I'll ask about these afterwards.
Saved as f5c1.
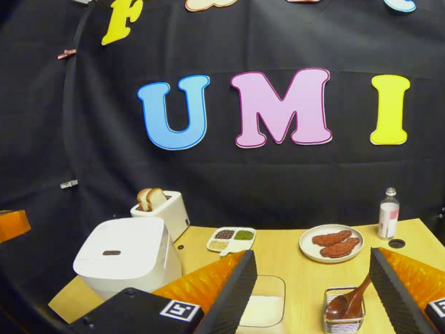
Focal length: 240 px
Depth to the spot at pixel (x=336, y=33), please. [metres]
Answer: 0.669 m
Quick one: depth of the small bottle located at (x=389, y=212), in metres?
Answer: 0.544 m
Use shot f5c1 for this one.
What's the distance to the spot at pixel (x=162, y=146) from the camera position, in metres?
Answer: 0.948 m
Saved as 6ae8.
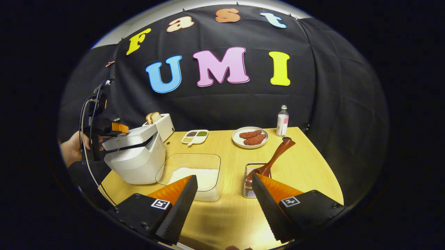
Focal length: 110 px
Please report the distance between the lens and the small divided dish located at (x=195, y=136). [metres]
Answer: 0.681 m
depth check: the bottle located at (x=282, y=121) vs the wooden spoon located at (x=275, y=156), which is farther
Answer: the bottle
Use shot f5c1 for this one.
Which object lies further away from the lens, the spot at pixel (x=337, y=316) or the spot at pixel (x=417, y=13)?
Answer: the spot at pixel (x=417, y=13)
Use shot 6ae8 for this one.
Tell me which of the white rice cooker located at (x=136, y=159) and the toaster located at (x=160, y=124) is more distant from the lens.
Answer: the toaster
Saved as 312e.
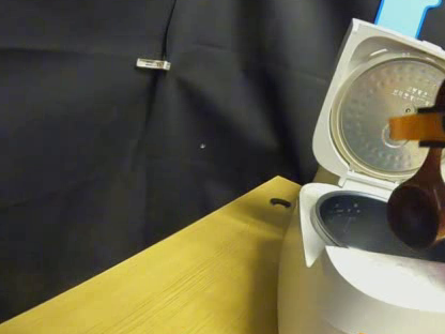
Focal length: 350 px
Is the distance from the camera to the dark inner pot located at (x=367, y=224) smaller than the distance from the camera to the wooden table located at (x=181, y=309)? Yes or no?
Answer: no
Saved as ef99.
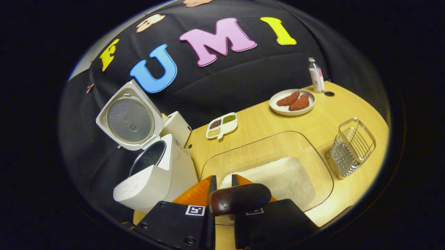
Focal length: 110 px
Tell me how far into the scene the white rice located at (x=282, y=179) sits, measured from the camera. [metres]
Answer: 0.191 m
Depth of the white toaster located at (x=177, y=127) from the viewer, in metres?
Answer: 0.529 m
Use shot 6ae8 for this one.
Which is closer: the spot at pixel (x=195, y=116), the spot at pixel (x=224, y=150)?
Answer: the spot at pixel (x=224, y=150)
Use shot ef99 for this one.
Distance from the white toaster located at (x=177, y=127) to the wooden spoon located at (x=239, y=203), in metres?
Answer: 0.529 m
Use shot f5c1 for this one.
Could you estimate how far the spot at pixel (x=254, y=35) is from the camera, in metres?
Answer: 0.746 m
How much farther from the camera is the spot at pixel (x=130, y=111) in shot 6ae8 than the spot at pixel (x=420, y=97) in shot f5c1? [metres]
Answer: 0.103 m
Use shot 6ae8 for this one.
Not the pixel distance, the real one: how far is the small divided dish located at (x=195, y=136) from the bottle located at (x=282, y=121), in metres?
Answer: 0.523 m
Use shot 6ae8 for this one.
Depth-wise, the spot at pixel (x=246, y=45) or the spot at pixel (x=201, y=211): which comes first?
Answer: the spot at pixel (x=201, y=211)
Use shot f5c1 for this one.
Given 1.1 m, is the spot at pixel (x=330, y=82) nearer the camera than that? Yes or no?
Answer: yes
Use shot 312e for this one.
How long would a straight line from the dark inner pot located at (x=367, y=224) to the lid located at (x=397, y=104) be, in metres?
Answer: 0.207 m
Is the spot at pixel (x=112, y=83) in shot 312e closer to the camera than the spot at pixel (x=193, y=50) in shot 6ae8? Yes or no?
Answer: no
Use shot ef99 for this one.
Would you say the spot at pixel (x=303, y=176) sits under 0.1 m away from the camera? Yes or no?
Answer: no
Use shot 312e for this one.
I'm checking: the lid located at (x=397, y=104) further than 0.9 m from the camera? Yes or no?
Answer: no
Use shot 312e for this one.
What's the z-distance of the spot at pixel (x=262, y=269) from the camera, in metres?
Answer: 0.488 m
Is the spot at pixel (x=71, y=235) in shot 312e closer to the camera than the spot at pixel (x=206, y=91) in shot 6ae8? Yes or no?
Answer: no
